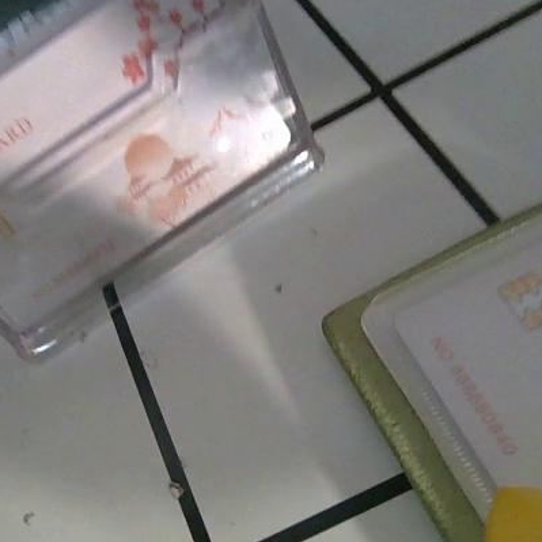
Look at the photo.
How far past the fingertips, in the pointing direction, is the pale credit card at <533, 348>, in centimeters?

4 cm

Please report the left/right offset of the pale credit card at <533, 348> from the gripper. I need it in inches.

right: 3 in

